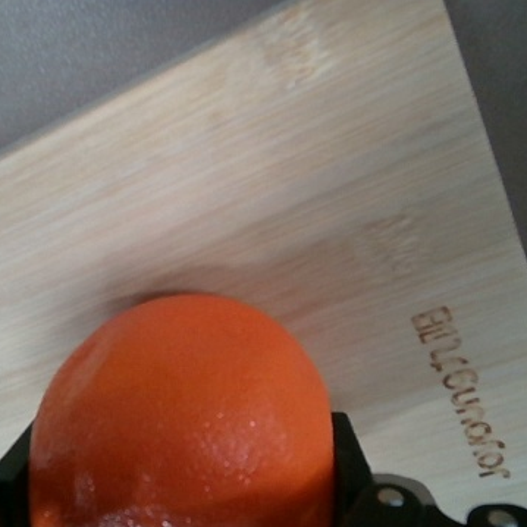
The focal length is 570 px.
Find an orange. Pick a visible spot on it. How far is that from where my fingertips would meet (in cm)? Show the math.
Where the fingertips would meet: pixel (193, 454), depth ≈ 16.4 cm
Orange: pixel (181, 457), depth ≈ 10.7 cm
Ahead = object depth - fingertip depth = 10.7 - 16.4 = -5.7 cm
Right of the fingertips ≈ 0.1 cm
Down from the fingertips ≈ -2.1 cm
Total distance = √(ahead² + right² + down²) = √((-5.7)² + 0.1² + (-2.1)²) = 6.1 cm
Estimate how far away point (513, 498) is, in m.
0.181
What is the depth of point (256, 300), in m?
0.154
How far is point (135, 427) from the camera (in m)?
0.109
